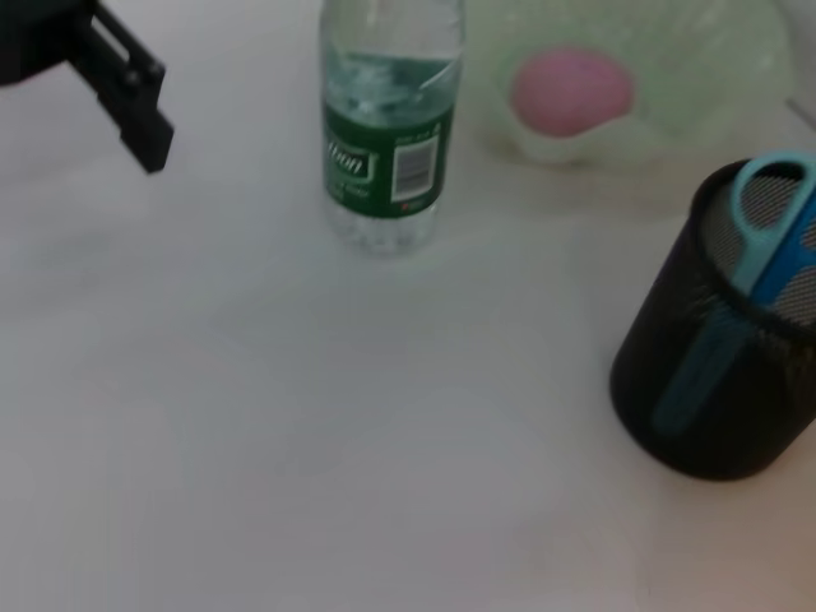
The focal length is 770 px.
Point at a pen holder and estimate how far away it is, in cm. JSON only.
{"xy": [719, 371], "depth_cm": 28.4}
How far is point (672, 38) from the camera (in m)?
0.475
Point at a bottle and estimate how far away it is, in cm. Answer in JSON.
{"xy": [386, 126], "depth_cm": 33.8}
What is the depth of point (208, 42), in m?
0.493
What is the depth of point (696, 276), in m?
0.274
